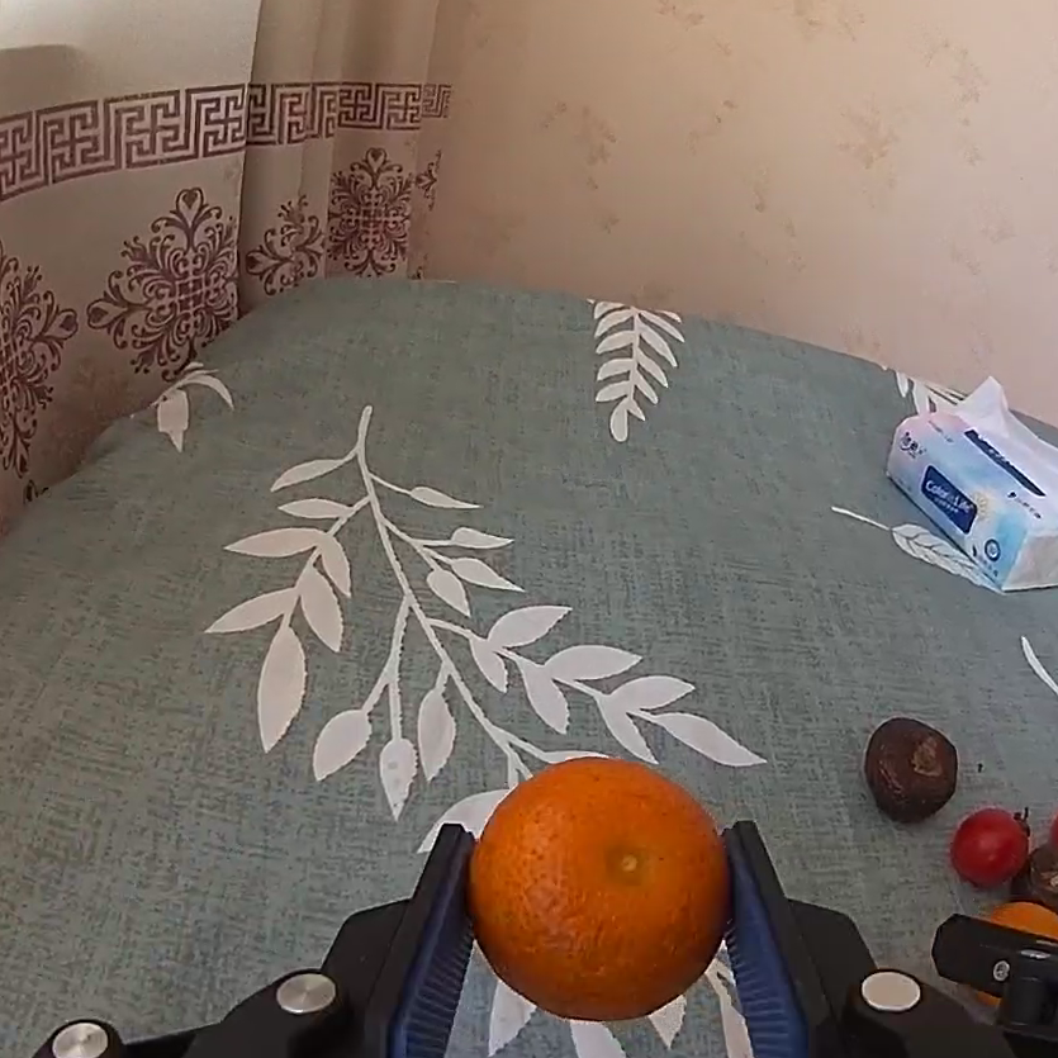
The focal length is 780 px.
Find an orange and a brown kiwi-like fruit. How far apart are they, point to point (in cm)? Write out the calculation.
Orange: pixel (594, 886), depth ~ 9.9 cm
Brown kiwi-like fruit: pixel (911, 760), depth ~ 26.7 cm
Gap in the image plane ~ 11.6 cm
Depth gap = 26.7 - 9.9 = 16.8 cm
Distance = sqrt(gap in the image plane**2 + depth gap**2) = sqrt(11.6**2 + 16.8**2) = 20.4 cm
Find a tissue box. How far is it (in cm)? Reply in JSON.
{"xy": [982, 503], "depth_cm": 40.1}
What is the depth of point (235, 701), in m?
0.241
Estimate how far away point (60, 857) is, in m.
0.179
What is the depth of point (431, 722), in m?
0.261
